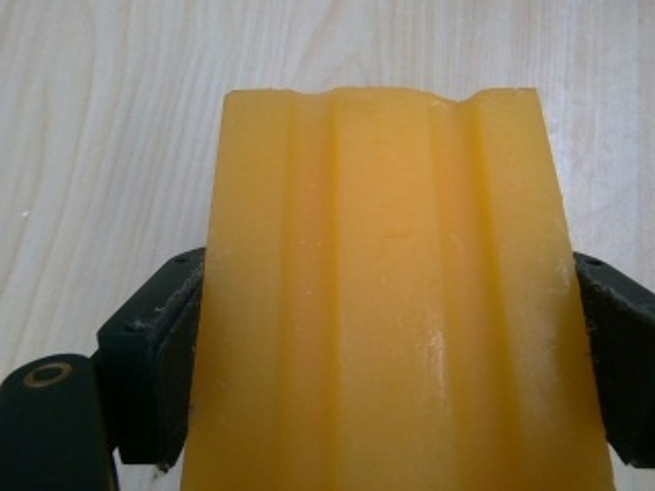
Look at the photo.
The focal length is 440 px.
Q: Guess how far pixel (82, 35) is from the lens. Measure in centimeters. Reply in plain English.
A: Pixel (82, 35) sits 21.5 cm from the camera.
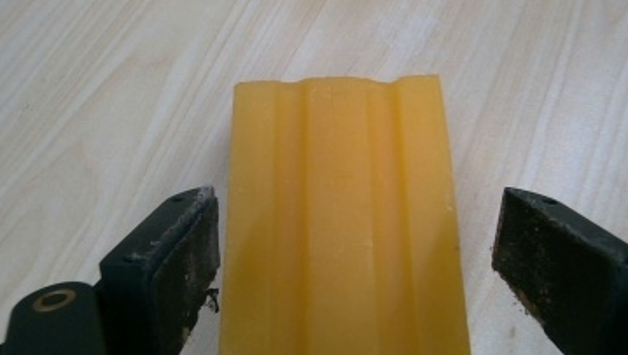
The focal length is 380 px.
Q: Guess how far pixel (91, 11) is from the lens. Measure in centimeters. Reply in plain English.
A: Pixel (91, 11) sits 18.4 cm from the camera.
